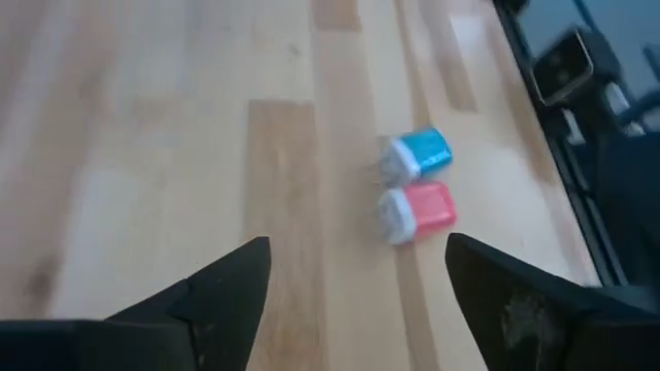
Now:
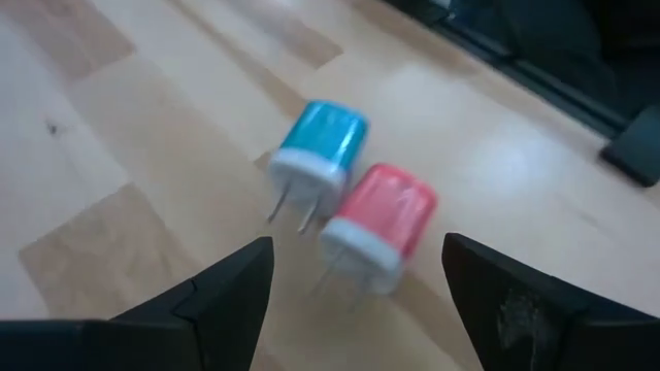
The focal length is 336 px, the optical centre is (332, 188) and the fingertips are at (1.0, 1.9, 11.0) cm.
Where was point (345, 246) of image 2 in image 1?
[394, 207]
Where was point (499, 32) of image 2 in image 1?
[591, 171]
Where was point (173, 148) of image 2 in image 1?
[344, 100]
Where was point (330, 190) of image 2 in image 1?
[406, 176]
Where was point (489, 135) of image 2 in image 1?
[523, 223]
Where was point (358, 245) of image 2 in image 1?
[401, 209]
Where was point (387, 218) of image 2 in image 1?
[423, 210]
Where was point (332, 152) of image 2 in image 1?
[421, 159]
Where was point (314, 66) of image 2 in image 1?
[452, 107]
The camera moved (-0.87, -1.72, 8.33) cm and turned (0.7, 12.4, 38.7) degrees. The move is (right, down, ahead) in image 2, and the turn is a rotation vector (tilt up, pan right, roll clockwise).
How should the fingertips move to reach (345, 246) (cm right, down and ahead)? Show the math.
Same point in image 1: (394, 207)
Lens distortion: small
With the camera's turn undone = (394, 207) rotated by (-0.7, -12.4, -38.7) degrees = (326, 192)
Parallax in y = 192 − 246 = -54 px
Pixels from centre = 192 − 188 = 4 px
Depth = (focal length × move down − pixels from centre × move ahead) / parallax = (336 × (-1.72) − 4 × 8.33) / (-54) = (-577.92 − 33.32) / (-54) = -611.24 / (-54) = 11.3 cm
Right of the camera = (x − centre x) × depth / focal length = (345 − 332) × 11.3 / 336 = 0.4 cm
Down from the camera = (y − centre y) × depth / focal length = (246 − 188) × 11.3 / 336 = 2.0 cm
Offset = (right, down, depth) − fingertips = (0.4, 2.0, 11.3) − (1.0, 1.9, 11.0) = (-0.6, 0.1, 0.3) cm
Is that point where the fingertips would close? yes
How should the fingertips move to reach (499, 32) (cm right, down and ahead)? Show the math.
Same point in image 1: (591, 171)
Lens distortion: small
With the camera's turn undone = (591, 171) rotated by (-0.7, -12.4, -38.7) degrees = (439, 59)
Parallax in x = 439 − 499 = -60 px
Pixels from centre = 439 − 332 = 107 px
Depth = (focal length × move right − pixels from centre × move ahead) / parallax = (336 × (-0.87) − 107 × 8.33) / (-60) = (-292.32 − 891.31) / (-60) = -1183.63 / (-60) = 19.7 cm
Right of the camera ≈ 10.0 cm
Down from the camera ≈ -9.3 cm
Offset = (right, down, depth) − fingertips = (10.0, -9.3, 19.7) − (1.0, 1.9, 11.0) = (9.0, -11.2, 8.7) cm
Is that point where the fingertips would close? no
